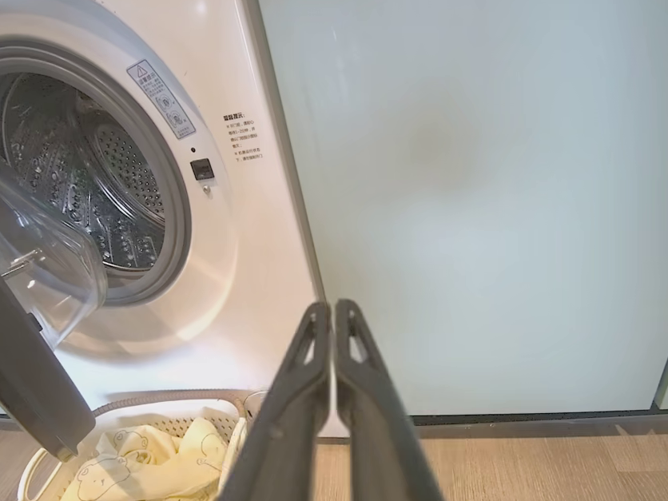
Prompt: What distance separates the spot at pixel (232, 352) from the camera?
(A) 16.5cm
(B) 30.7cm
(C) 106.6cm
(D) 57.2cm
Response: D

Prompt: What depth would a depth sensor at the camera report for the spot at pixel (506, 485)?
(A) 105.7cm
(B) 55.0cm
Response: B

Prompt: what depth is the spot at pixel (240, 262) at
(A) 49.3cm
(B) 27.5cm
(C) 15.3cm
Response: A

Prompt: So how far away from us is the spot at pixel (640, 220) in this picture?
(A) 168.1cm
(B) 19.8cm
(C) 82.4cm
(D) 40.4cm
Response: D

Prompt: Tell me the distance from the viewpoint to the spot at pixel (219, 14).
(A) 97.8cm
(B) 60.2cm
(C) 22.8cm
(D) 37.1cm
Response: D

Prompt: The spot at pixel (506, 485) to the spot at pixel (219, 14), how far?
(A) 101.8cm
(B) 220.0cm
(C) 149.7cm
(D) 69.2cm
Response: D

Prompt: How far is the spot at pixel (312, 88) located from the spot at pixel (640, 220)?
(A) 35.9cm
(B) 72.0cm
Response: A

Prompt: Compared with the spot at pixel (312, 88), is the spot at pixel (264, 278) farther from the camera?
(A) Yes
(B) No
Response: A

